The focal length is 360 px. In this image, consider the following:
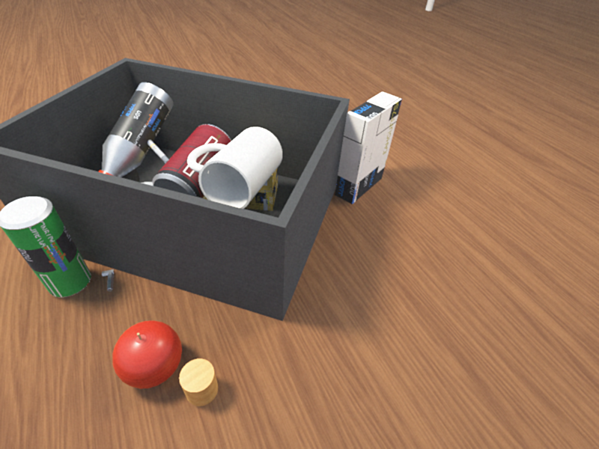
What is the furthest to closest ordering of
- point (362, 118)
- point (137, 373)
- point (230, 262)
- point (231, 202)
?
point (362, 118) > point (231, 202) > point (230, 262) > point (137, 373)

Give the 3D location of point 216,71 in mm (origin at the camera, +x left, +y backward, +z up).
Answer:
(234, -1029, 433)

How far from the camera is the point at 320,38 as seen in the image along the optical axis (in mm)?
1276

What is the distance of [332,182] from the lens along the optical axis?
0.610 meters

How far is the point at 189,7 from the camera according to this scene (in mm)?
1471

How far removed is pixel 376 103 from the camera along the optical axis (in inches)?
22.48

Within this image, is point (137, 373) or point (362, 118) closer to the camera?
point (137, 373)

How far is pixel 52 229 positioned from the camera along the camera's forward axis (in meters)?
0.414

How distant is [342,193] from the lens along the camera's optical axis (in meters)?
0.641

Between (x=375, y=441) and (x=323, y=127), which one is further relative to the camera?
(x=323, y=127)

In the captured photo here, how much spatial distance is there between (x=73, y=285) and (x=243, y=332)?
0.754 ft

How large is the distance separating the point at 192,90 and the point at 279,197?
236mm

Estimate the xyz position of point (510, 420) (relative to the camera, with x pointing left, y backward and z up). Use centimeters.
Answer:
(-22.9, -39.5, -21.4)

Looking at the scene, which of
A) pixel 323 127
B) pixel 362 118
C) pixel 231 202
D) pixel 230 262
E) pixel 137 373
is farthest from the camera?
pixel 323 127

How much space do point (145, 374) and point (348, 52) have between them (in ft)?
3.738

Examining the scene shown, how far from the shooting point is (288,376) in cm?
41.8

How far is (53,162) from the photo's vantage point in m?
0.408

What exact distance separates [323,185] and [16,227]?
0.363 m

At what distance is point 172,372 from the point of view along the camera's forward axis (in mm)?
389

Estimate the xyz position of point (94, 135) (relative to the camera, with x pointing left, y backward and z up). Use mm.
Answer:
(336, -596, 147)

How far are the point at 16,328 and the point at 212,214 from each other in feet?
0.989

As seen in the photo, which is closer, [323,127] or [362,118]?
[362,118]

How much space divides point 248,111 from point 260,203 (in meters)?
0.158
